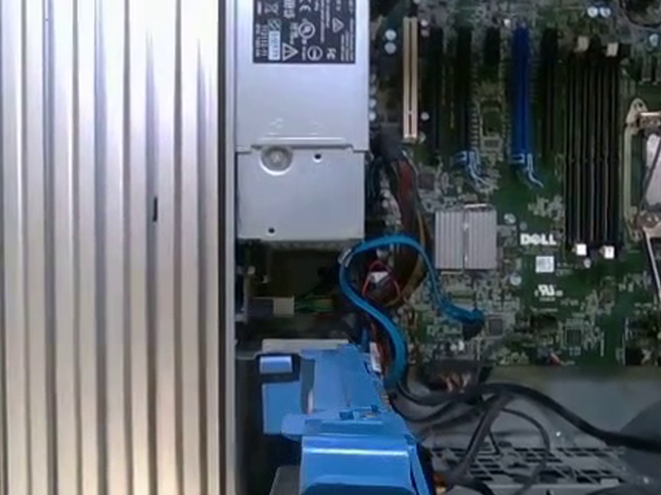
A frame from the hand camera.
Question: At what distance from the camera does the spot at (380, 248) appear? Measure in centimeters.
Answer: 41.6 cm

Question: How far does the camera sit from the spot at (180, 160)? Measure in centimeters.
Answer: 46.3 cm

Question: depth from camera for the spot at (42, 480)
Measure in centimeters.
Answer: 43.2 cm

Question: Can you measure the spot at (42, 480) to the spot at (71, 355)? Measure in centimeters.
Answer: 9.7 cm

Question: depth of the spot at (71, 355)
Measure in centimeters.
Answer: 44.2 cm

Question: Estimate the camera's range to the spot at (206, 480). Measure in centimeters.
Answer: 44.2 cm

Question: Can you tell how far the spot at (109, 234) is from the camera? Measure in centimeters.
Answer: 45.2 cm

